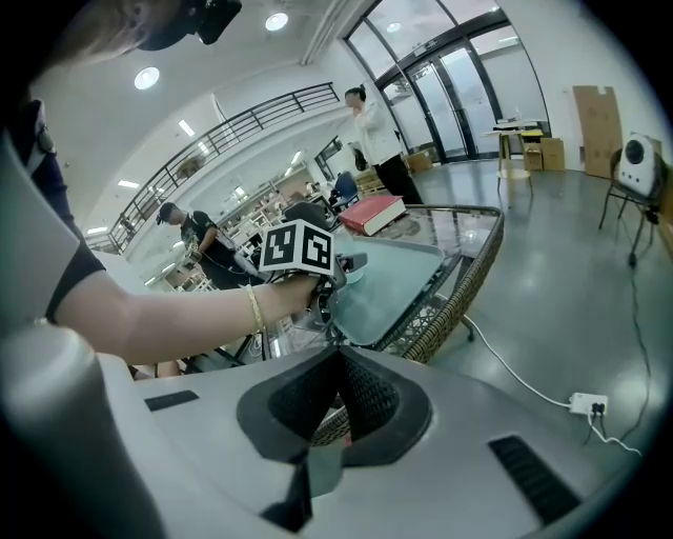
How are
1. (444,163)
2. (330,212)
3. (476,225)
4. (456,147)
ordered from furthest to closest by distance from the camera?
(444,163)
(456,147)
(330,212)
(476,225)

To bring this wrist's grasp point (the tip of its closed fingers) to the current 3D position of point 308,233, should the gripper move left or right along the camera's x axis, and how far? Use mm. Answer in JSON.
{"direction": "left", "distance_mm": 30}

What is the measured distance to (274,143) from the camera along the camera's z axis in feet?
10.201

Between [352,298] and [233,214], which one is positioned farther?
[233,214]

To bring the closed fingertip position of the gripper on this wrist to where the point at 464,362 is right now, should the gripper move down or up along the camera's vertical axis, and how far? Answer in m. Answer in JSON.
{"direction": "down", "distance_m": 0.375}

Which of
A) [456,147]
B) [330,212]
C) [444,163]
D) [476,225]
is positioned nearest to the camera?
[476,225]

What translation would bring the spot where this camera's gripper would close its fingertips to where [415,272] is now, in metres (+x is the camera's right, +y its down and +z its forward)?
(0.154, -0.047, 0.175)

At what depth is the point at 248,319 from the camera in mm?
203

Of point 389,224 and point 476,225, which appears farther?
point 389,224

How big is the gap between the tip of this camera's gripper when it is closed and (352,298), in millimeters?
213

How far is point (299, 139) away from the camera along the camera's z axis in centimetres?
357.7

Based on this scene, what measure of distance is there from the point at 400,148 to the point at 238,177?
3.814 metres

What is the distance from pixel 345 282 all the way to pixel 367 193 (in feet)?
13.456

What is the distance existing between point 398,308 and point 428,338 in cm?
6.6

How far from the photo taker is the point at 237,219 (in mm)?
3587

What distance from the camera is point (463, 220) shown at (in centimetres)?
32.9

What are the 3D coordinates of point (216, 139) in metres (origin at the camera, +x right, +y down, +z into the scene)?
(-2.924, -3.119, 2.622)

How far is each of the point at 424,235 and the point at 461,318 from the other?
0.743ft

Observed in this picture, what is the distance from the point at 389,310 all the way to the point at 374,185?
3932 millimetres

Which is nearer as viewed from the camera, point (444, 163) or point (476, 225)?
point (476, 225)

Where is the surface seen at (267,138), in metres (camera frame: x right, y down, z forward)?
(-1.673, -3.121, 2.990)

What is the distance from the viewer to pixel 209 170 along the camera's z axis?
265.3 cm

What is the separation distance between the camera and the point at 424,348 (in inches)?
7.25

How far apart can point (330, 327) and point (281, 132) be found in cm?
464.9

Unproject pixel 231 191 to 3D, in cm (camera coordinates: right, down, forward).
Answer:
(-267.1, -197.1, 335.3)

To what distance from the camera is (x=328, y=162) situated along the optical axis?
193.52 inches

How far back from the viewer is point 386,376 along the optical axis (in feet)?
0.212
